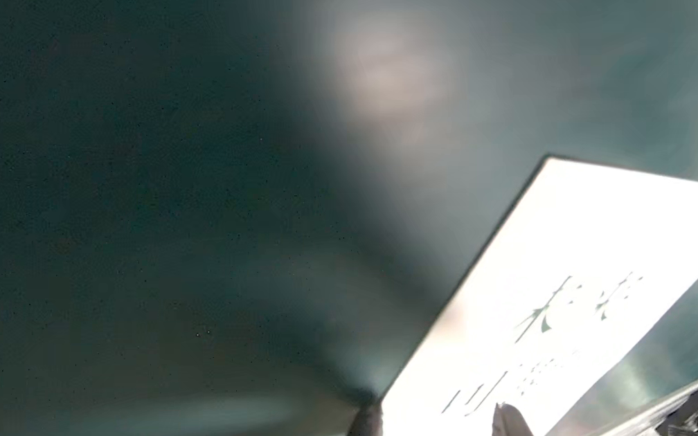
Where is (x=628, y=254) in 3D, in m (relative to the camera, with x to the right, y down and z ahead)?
(0.063, 0.008, 0.096)

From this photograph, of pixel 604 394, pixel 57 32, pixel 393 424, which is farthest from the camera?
pixel 604 394

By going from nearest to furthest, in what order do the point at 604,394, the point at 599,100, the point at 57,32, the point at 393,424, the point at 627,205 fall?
the point at 57,32
the point at 599,100
the point at 627,205
the point at 393,424
the point at 604,394

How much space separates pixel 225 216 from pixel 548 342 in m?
0.094

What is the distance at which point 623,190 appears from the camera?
0.076 m

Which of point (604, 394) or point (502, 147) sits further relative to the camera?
point (604, 394)

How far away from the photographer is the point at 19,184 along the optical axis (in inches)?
1.83

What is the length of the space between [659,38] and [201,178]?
0.057 m

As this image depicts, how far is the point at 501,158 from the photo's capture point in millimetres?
58

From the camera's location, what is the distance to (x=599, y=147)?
0.064m

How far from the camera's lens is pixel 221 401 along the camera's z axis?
75 mm

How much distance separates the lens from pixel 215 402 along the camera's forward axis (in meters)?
0.075

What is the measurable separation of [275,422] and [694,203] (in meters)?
0.097

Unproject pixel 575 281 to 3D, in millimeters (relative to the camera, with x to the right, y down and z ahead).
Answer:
(50, 13, 95)

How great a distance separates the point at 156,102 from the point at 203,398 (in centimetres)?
4.4

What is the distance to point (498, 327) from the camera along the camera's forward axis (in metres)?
0.097

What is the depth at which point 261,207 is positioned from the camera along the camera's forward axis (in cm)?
5.3

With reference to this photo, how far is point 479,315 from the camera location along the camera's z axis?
0.295ft

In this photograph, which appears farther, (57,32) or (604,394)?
(604,394)

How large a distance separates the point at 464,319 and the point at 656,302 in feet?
0.282

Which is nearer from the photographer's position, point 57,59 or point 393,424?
point 57,59

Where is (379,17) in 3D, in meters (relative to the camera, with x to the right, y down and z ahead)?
(0.003, -0.018, 0.044)
